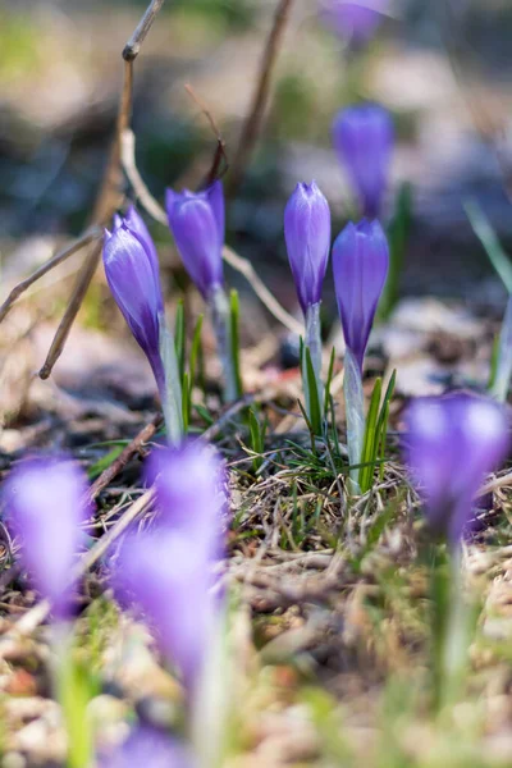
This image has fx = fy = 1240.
I want the depth gap: how far behind pixel column 8, row 528 is the green leaf at column 397, row 248?
Answer: 5.9 in.
The thin bare branch at column 227, row 251 or the purple petal at column 136, row 291: which one is farther away from the camera?
Answer: The thin bare branch.
From the camera's point of view, is pixel column 270, row 219 or pixel column 485, row 568 farther away?
Answer: Pixel column 270, row 219.
how far apart the green stem at column 353, row 416 and the thin bare branch at column 227, row 251
Answer: 4.3 in.
